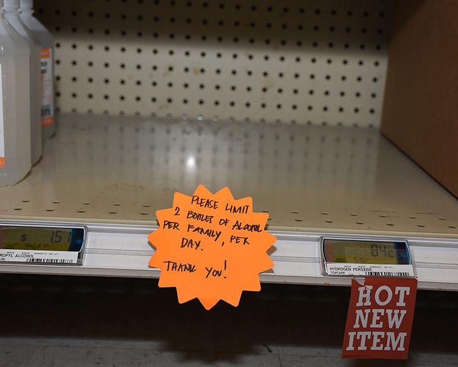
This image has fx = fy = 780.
The distance from the barcode label at [369, 270] to the handwritten note at [211, 247] is 117 millimeters.
Taking its longest dimension, the barcode label at [369, 270] measures about 65 millimeters.
The physical length of the digital shelf price tag at [366, 258] comes to roughly 66 millimeters.
The red 'hot new item' sign at [380, 318] measures 49 millimeters across.
The width across the handwritten note at [211, 247] works out to 87 millimeters.
In camera coordinates, the digital shelf price tag at [366, 258] has a depth of 577 millimeters.
